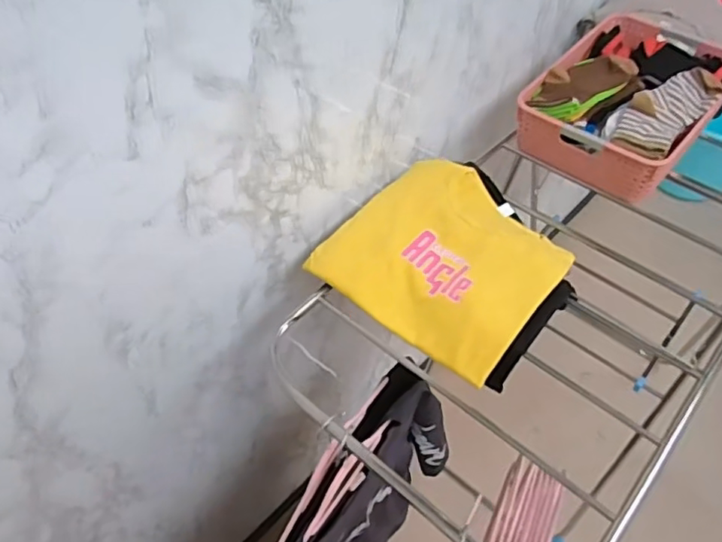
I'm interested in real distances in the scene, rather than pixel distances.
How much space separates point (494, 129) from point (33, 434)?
0.917 m

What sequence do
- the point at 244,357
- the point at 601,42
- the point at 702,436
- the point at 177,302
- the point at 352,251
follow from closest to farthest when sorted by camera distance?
1. the point at 177,302
2. the point at 352,251
3. the point at 244,357
4. the point at 601,42
5. the point at 702,436

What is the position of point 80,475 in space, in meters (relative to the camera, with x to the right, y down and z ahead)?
(-0.363, 0.264, 0.756)

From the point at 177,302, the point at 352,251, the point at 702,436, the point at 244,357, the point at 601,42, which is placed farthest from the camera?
the point at 702,436

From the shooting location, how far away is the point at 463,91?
0.992 metres

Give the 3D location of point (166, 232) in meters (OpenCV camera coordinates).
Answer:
(-0.217, -0.043, 0.654)

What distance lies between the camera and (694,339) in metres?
1.146

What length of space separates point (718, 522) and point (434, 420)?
3.545 feet

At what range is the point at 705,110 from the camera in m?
0.912

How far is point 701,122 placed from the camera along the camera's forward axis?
35.37 inches

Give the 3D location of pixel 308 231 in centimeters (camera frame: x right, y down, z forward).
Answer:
(-7.7, -5.9, 86.7)

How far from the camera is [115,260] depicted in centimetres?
61.9

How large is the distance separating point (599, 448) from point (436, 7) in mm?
1205

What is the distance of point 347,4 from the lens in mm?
674

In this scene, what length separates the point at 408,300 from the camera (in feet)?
2.545

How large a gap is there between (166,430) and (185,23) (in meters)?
0.569

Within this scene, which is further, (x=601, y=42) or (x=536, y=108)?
(x=601, y=42)

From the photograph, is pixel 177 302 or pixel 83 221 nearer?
pixel 83 221

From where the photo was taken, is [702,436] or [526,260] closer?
[526,260]

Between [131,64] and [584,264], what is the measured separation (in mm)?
1177

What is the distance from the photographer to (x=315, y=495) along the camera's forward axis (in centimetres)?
71.9

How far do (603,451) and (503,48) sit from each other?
1057mm

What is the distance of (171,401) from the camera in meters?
0.823
